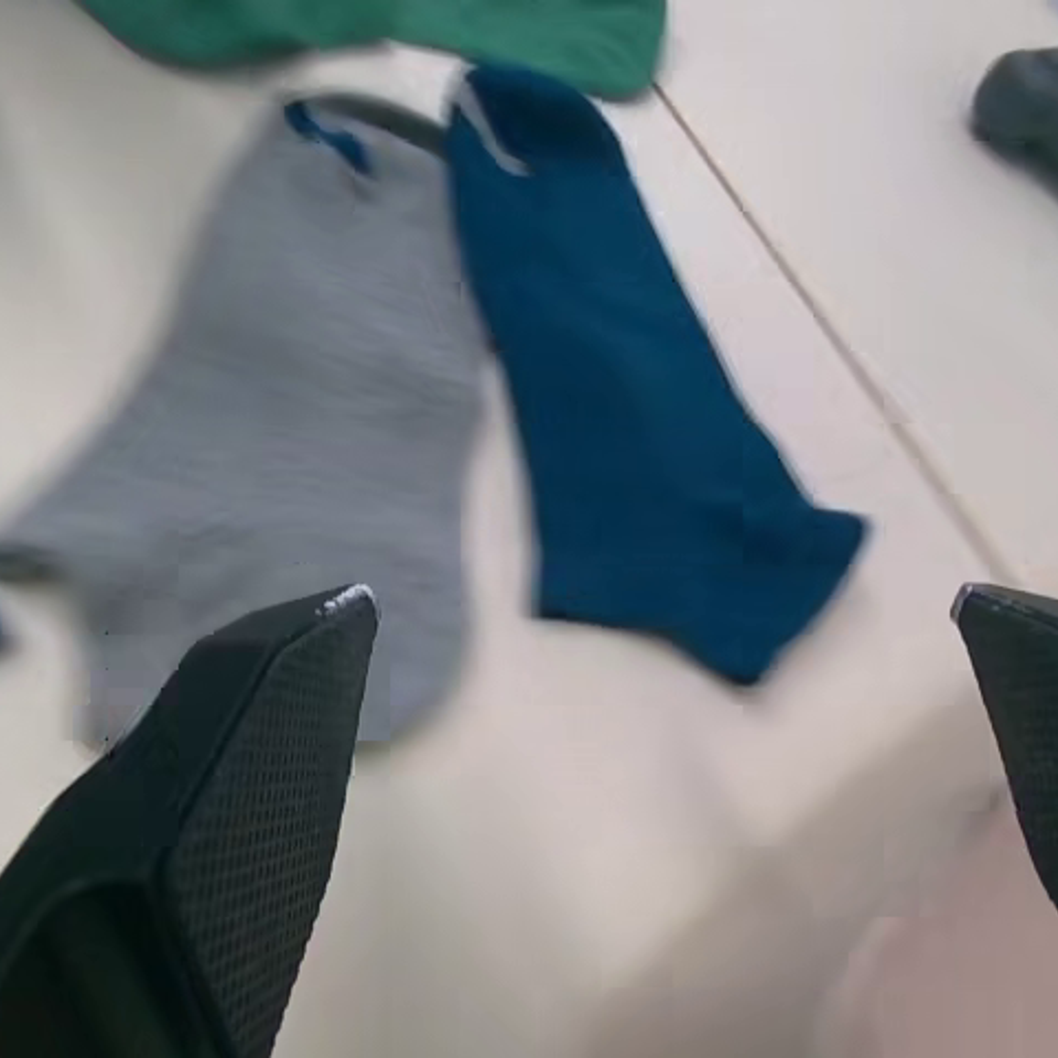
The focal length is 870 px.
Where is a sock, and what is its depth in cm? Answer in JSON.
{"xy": [682, 534], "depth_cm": 22.7}
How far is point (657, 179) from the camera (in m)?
0.312
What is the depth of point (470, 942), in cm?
16.4
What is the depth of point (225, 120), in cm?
24.7
